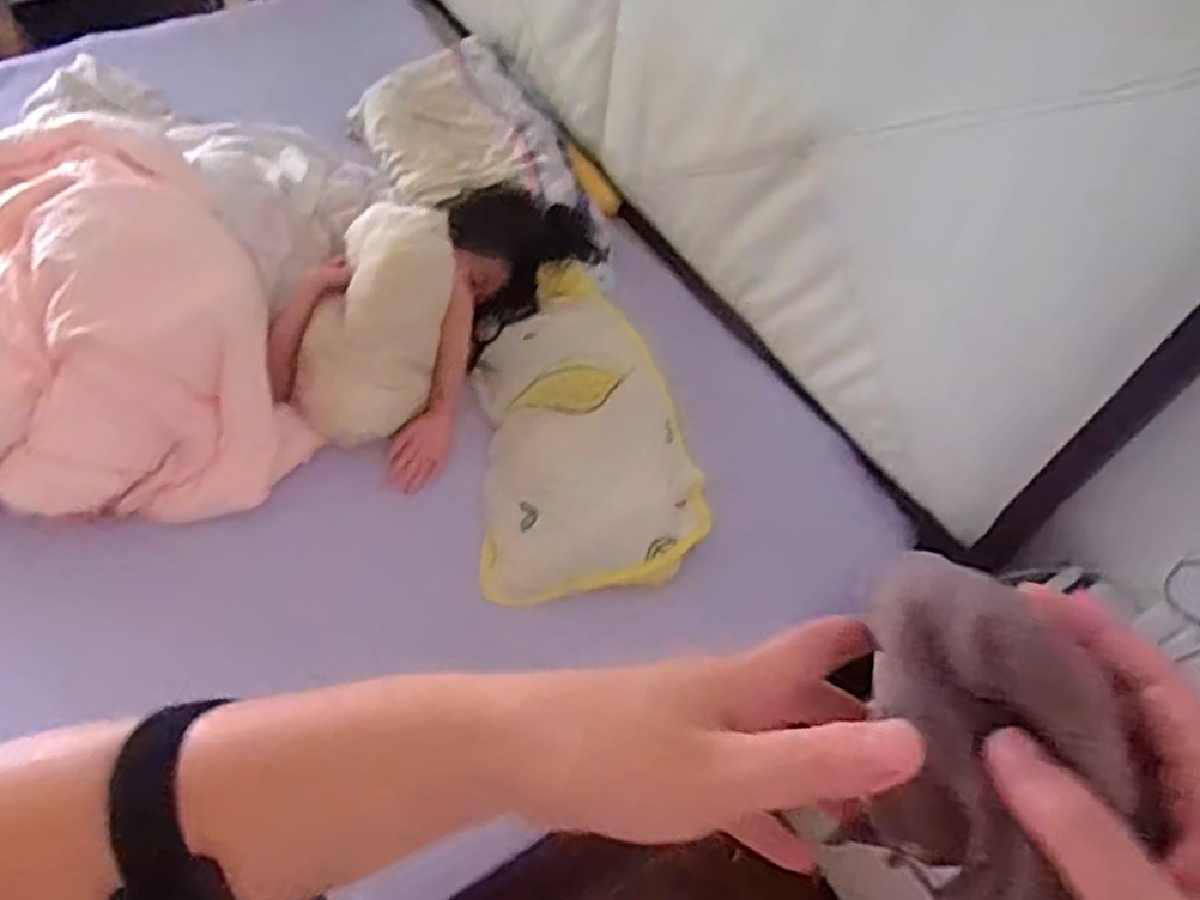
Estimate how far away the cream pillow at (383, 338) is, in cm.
122.0
